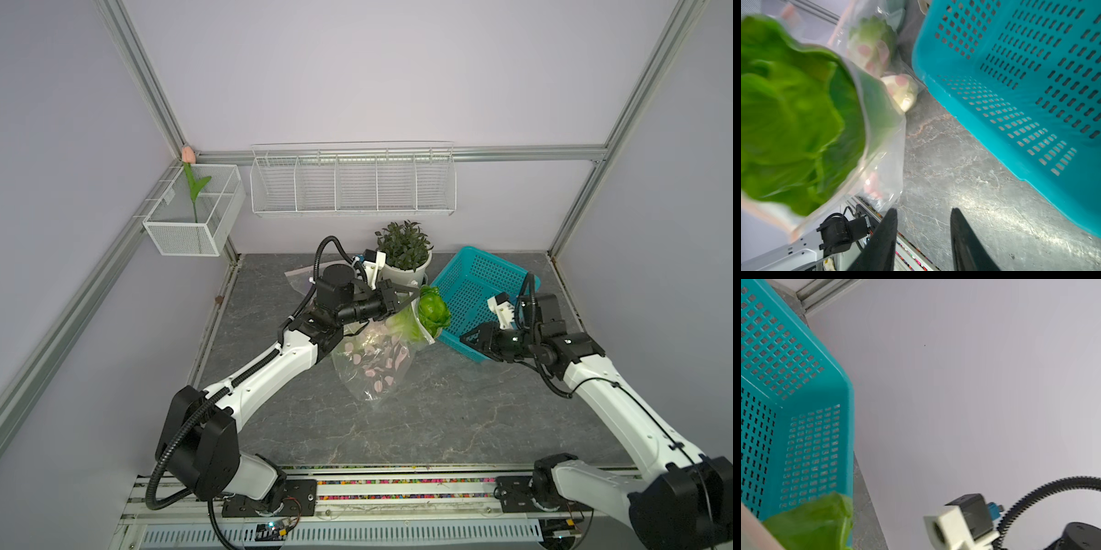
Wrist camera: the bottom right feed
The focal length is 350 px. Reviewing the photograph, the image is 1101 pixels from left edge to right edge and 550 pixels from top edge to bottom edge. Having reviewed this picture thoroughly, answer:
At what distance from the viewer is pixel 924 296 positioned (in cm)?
70.9

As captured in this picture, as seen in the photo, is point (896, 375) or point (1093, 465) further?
point (896, 375)

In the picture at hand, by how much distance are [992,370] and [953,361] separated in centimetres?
7.7

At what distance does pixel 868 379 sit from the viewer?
28.96 inches

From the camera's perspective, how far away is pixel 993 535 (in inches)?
9.94

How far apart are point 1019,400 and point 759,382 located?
433mm

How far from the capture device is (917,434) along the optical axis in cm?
70.2

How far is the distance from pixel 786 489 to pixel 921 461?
303 mm

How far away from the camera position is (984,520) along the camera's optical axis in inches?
9.93

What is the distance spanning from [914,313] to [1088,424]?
0.379 m

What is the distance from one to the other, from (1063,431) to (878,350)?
15.19 inches

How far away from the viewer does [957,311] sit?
689 mm

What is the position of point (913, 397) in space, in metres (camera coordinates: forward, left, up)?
(0.708, 0.014, 0.026)

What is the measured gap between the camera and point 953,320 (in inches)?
27.19

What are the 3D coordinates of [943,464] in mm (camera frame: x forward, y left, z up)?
(684, -46, -96)

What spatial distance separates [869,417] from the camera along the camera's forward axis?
0.731 metres

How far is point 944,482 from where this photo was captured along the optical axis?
0.681 m

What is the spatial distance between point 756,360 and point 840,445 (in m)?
0.153

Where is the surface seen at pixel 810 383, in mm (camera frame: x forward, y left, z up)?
(529, 160, 37)
